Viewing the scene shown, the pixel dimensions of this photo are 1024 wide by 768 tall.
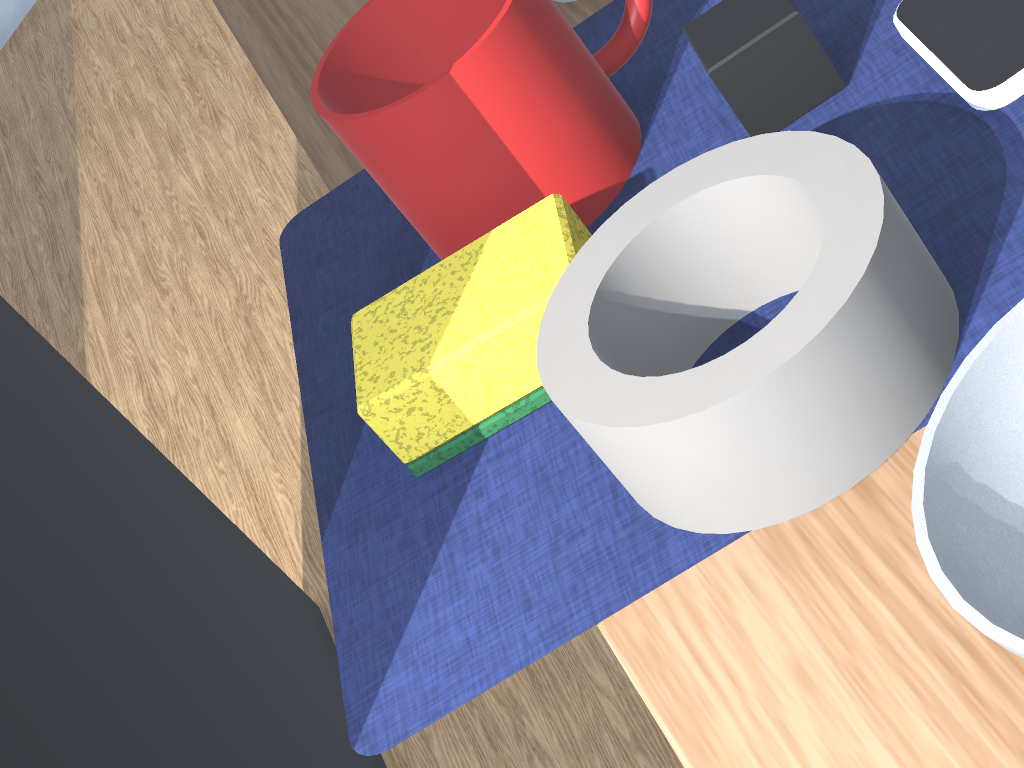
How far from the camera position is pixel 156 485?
1806mm

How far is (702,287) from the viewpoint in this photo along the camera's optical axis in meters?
0.633

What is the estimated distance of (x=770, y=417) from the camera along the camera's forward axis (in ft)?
1.796

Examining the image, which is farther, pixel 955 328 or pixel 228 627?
pixel 228 627

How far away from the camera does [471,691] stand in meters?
0.598

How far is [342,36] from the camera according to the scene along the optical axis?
0.750m

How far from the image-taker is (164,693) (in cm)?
141.8

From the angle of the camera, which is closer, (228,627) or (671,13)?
(671,13)

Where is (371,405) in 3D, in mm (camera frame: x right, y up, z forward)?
(-45, -7, 663)

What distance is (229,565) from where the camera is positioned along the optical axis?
1837mm

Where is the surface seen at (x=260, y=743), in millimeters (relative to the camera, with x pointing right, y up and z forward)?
(-186, -266, 1537)

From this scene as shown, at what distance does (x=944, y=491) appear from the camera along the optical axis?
49.6cm

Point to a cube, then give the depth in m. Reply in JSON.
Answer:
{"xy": [763, 61], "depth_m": 0.682}

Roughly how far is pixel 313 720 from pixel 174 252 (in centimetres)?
115.9

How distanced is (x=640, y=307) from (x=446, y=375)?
0.235ft

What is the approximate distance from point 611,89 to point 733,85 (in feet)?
0.214

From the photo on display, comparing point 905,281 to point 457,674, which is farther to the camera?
point 457,674

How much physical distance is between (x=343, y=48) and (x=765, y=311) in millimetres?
204
